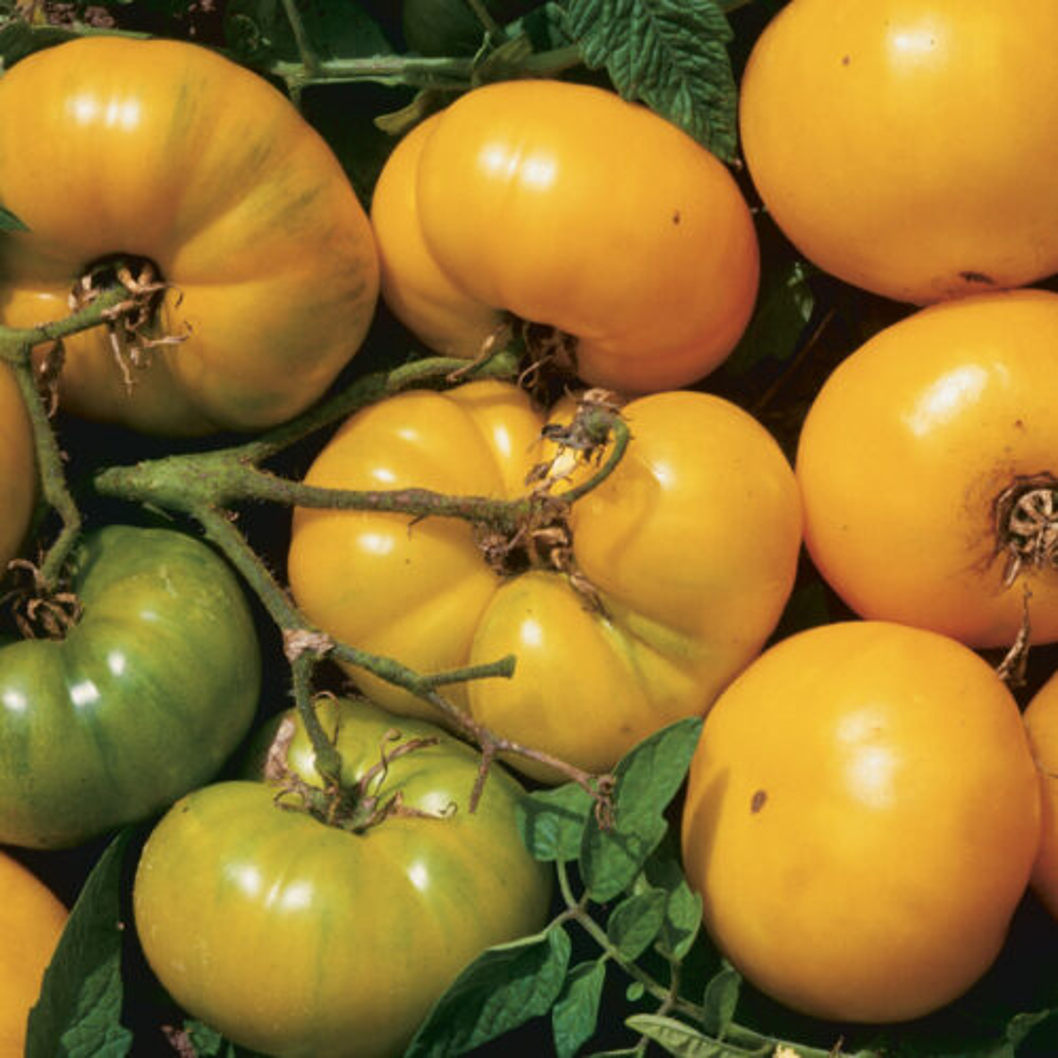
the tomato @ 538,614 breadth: 10 cm
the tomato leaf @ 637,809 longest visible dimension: 4 cm
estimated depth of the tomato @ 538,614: 47 cm
